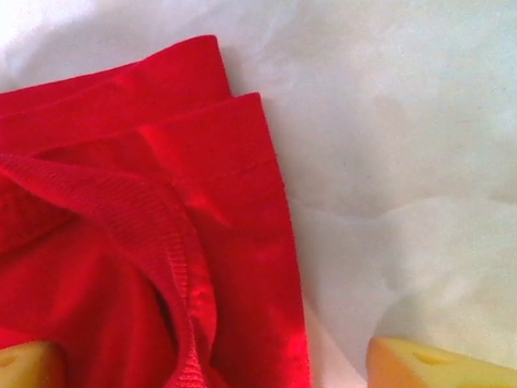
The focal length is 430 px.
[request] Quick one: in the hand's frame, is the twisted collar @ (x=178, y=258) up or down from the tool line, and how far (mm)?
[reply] up: 25 mm
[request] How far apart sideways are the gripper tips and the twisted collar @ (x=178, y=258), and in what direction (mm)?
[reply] left: 7 mm
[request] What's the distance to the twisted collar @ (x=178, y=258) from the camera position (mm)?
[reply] 84 mm
